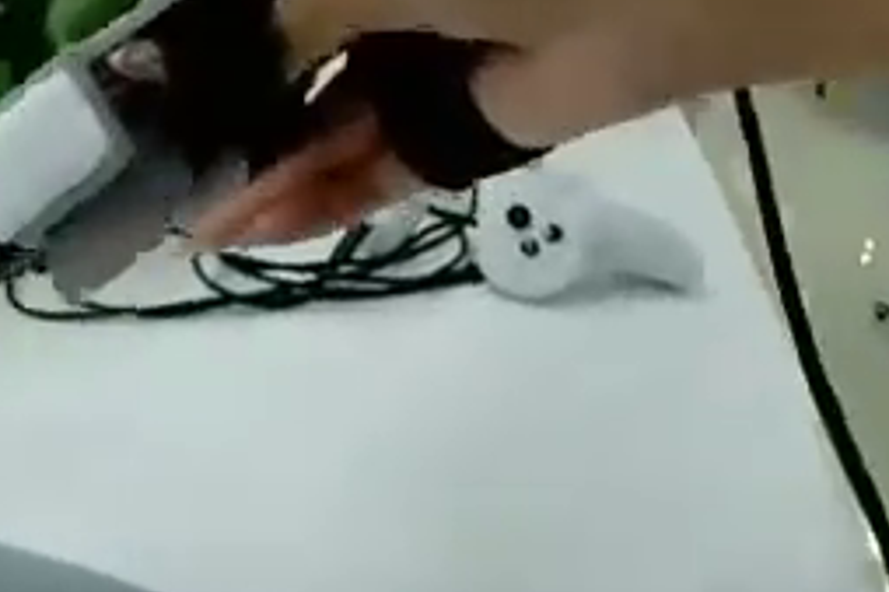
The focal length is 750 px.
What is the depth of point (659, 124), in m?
0.820
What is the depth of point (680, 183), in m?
0.624
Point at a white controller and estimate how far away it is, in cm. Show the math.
Pixel: (554, 239)
Endpoints: (474, 234), (680, 234)
Span in pixels = 680 - 474 = 206 px
Physical span: about 12.2 cm
Distance from the camera = focal length * physical span / span in pixels = 750 * 12.2 / 206 = 44.4 cm
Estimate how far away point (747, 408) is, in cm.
33.4
